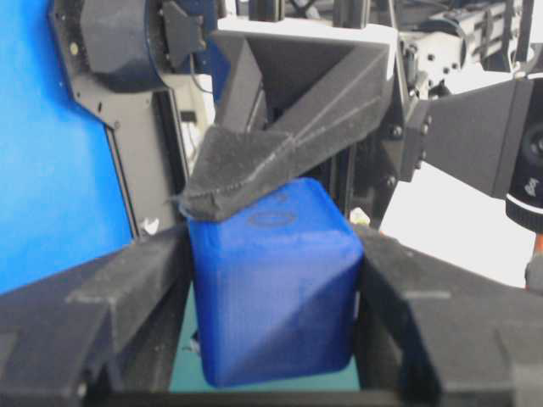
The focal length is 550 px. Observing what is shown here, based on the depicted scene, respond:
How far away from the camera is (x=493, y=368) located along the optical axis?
0.255ft

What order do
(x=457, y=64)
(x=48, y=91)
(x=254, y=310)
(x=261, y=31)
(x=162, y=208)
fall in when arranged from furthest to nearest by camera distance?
(x=162, y=208), (x=48, y=91), (x=457, y=64), (x=261, y=31), (x=254, y=310)

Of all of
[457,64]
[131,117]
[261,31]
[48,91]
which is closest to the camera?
[261,31]

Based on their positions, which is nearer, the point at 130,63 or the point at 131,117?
the point at 130,63

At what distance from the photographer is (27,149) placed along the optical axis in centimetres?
51.6

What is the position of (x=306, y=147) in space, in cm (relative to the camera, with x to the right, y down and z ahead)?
(1.0, -1.7, 14.5)

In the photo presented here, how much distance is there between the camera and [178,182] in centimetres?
80.2

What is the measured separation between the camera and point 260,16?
191mm

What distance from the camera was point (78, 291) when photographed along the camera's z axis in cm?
9.5

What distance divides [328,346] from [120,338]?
0.173 feet

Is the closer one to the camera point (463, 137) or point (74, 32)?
point (463, 137)

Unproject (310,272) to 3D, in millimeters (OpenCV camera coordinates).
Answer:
(9, 14, 120)

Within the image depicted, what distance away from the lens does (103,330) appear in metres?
0.086

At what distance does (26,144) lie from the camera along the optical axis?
51.4cm

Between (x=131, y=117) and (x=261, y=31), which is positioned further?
(x=131, y=117)

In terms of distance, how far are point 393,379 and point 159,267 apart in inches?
2.12

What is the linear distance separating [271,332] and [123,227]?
575 millimetres

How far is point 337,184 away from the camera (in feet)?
0.740

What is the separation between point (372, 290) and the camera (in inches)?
4.38

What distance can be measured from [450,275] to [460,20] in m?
0.319

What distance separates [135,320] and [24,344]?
0.087 feet

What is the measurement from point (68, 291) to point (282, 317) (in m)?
0.049

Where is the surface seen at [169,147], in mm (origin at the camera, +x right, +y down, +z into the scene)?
(-138, -88, 777)
